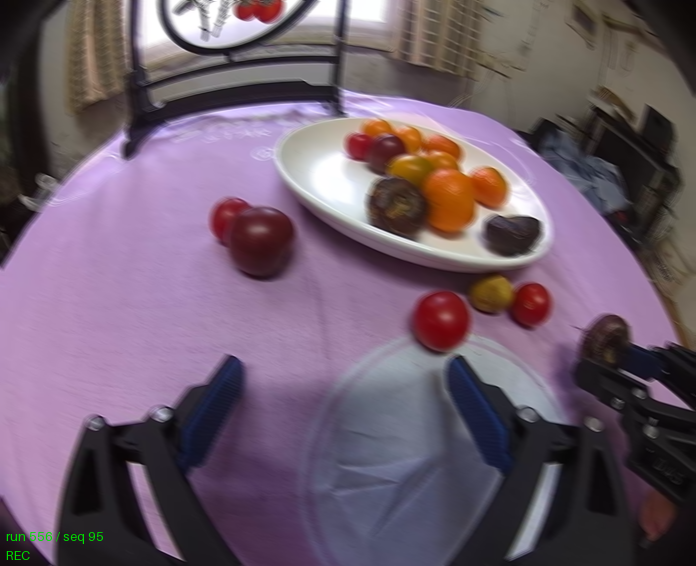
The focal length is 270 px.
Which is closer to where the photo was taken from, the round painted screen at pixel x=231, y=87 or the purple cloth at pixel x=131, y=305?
purple cloth

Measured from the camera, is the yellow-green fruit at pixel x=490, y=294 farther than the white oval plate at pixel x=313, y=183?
nope

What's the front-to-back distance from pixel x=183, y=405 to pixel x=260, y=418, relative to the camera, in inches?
1.3

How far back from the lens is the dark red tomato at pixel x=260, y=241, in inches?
5.4

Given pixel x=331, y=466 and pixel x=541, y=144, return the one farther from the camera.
pixel x=541, y=144

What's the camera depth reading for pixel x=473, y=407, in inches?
3.3

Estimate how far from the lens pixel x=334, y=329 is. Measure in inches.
5.4

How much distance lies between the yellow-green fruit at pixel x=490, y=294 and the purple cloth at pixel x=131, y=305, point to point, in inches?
8.8

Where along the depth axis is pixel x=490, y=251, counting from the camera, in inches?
7.1

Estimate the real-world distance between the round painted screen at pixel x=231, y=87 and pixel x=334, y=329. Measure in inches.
16.7

